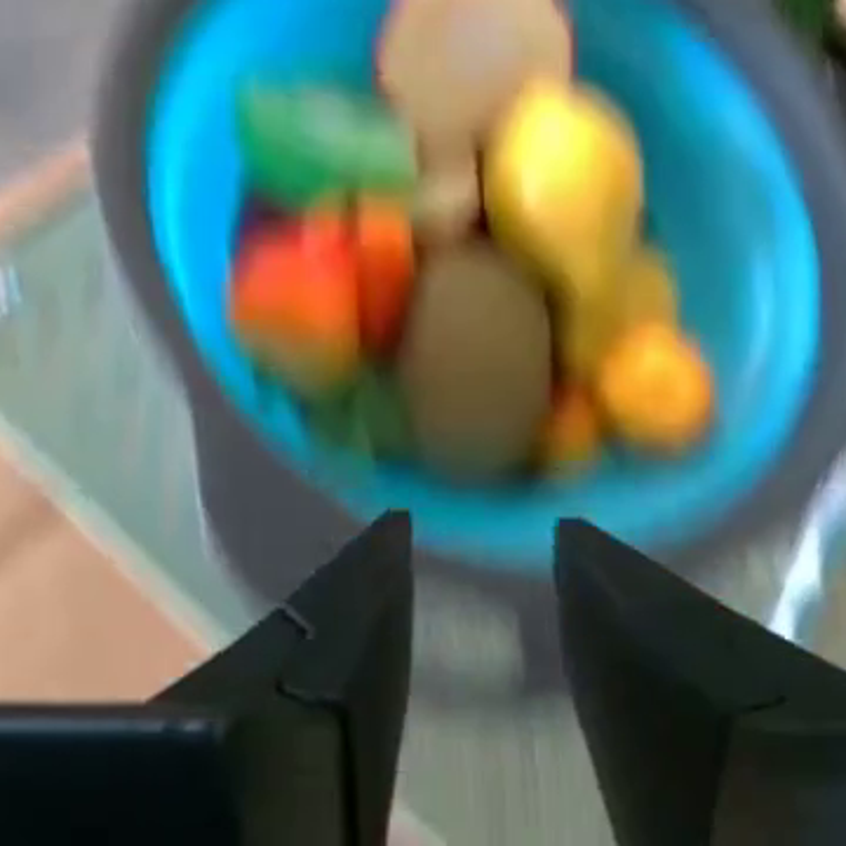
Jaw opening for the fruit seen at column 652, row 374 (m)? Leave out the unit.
0.032
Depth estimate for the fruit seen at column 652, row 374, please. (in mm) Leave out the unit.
196
